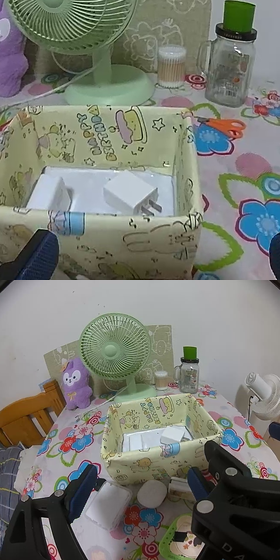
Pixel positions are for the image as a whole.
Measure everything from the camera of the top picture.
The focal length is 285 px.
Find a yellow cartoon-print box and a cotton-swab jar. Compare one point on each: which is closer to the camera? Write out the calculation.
Yellow cartoon-print box: pixel (92, 238), depth ≈ 19.8 cm
Cotton-swab jar: pixel (171, 67), depth ≈ 52.7 cm
Depths: 19.8 < 52.7
Closer to the camera: yellow cartoon-print box
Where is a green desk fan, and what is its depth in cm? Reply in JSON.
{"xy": [73, 7], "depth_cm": 32.7}
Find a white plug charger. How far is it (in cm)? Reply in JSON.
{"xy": [131, 194], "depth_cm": 29.5}
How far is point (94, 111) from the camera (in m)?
0.307
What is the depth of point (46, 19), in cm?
34.3
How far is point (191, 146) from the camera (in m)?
0.257
